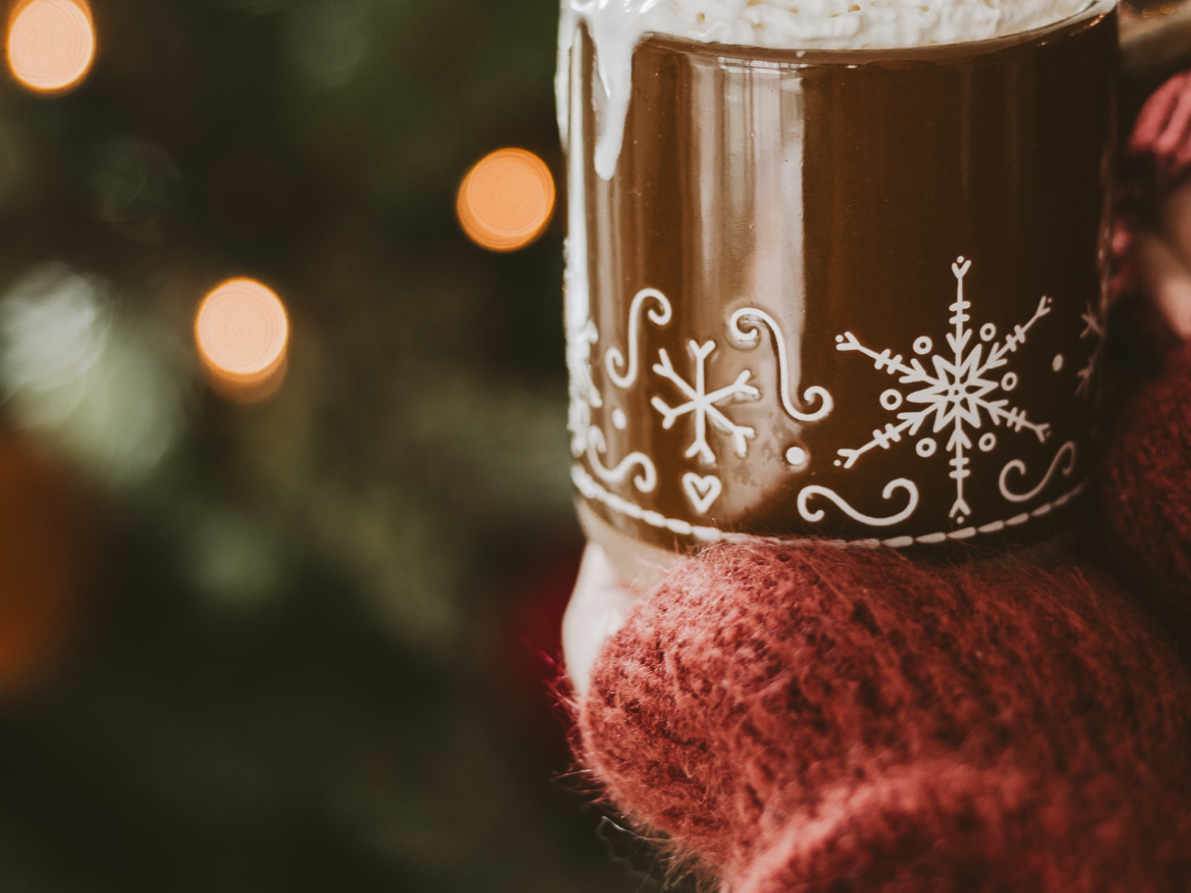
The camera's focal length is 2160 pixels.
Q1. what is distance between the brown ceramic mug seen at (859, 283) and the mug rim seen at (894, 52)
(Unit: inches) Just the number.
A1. 1.4

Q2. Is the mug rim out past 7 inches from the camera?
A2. Yes

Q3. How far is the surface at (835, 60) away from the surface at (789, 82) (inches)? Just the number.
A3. 0.3

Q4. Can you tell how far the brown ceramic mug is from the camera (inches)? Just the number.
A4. 12.7

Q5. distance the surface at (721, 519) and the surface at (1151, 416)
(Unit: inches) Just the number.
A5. 2.9

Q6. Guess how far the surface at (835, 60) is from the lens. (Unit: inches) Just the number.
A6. 12.4

